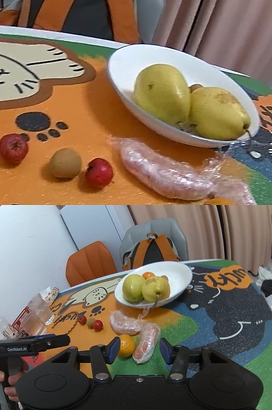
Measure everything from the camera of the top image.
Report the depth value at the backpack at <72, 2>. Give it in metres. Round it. roughly 0.67 m
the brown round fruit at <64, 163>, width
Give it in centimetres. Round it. roughly 3 cm
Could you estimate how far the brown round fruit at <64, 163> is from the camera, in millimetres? roughly 247 mm
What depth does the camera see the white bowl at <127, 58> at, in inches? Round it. roughly 15 in
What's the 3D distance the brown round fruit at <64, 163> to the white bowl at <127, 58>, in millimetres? roughly 200 mm
